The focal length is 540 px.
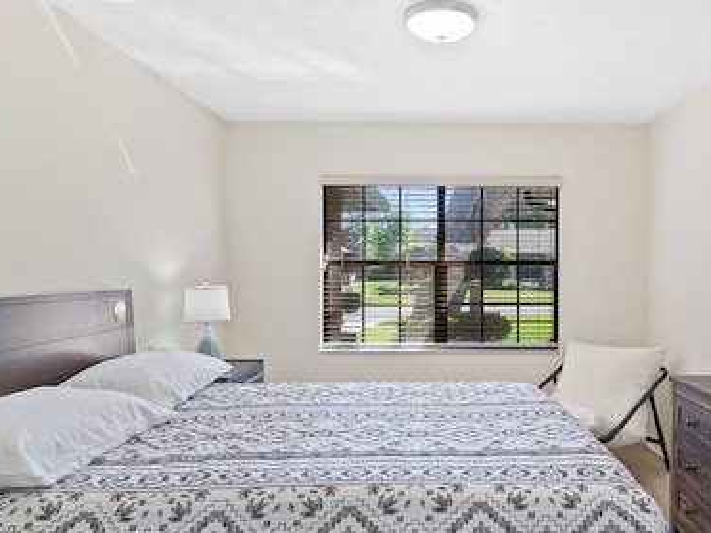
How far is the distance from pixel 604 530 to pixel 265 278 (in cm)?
347

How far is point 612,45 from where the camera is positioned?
2.63 metres

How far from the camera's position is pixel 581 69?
9.80ft

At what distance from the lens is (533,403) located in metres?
2.39

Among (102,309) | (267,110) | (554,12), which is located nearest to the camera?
(554,12)

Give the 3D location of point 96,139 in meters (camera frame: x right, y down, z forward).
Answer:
(-1.28, -0.65, 2.99)

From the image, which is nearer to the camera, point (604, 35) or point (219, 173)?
point (604, 35)

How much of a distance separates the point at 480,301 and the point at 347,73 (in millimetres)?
2129

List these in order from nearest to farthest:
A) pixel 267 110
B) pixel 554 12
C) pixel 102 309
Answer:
pixel 554 12 → pixel 102 309 → pixel 267 110

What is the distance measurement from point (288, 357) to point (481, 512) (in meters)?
3.14

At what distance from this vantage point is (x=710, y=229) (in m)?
3.03

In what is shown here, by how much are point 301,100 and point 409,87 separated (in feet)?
2.65

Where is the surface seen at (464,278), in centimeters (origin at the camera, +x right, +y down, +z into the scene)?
(93, 10, 442)

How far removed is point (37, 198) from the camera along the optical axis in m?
2.60

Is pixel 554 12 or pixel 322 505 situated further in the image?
pixel 554 12

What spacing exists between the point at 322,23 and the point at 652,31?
1601 millimetres

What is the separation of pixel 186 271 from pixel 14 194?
150cm

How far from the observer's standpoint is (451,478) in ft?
5.20

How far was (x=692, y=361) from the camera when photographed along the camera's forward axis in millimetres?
3225

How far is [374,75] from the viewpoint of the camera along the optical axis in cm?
327

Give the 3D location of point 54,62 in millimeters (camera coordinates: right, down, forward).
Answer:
(-1323, -920, 2694)

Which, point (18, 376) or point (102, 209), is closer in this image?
point (18, 376)

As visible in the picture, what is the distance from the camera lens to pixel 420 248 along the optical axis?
447cm
